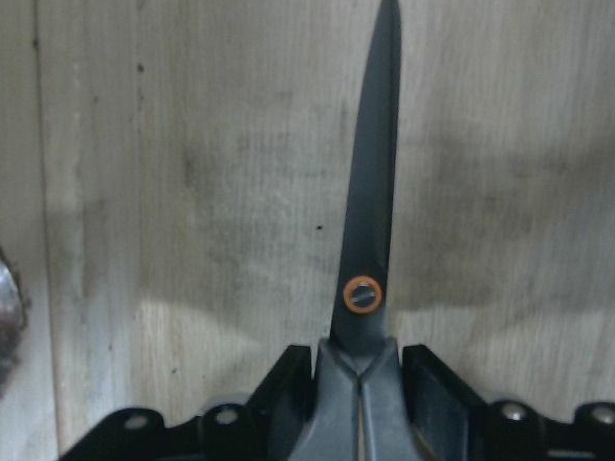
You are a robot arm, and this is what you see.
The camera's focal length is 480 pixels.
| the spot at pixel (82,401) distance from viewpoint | 13.6 centimeters |
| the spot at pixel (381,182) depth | 13.6 centimeters |
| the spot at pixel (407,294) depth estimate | 16.1 centimeters |
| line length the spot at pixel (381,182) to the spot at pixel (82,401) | 10.3 centimeters |
